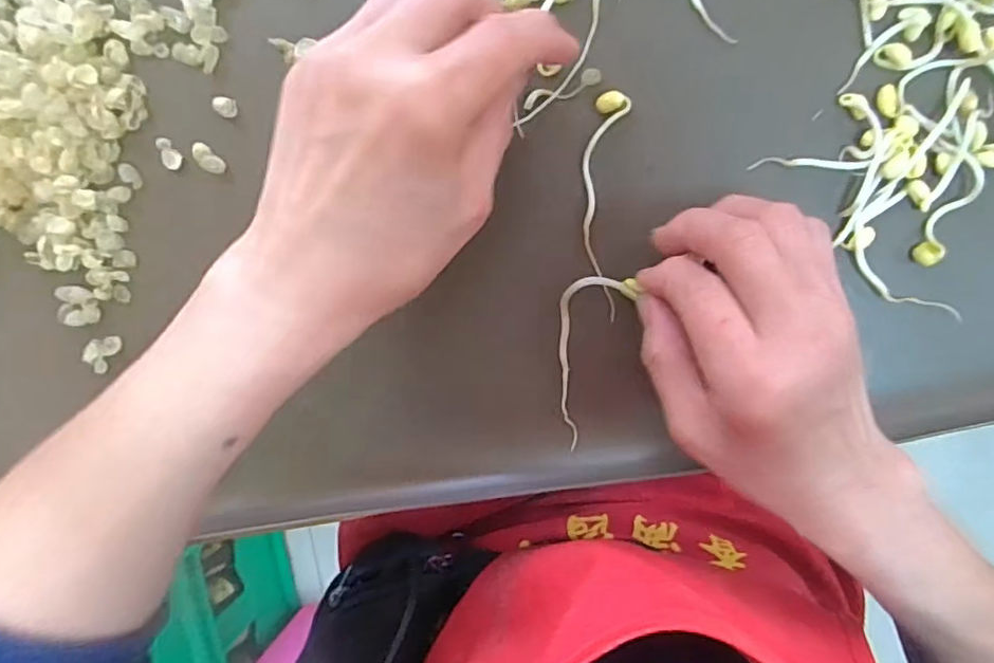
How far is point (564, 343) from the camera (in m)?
0.279
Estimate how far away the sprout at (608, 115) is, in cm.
27.3
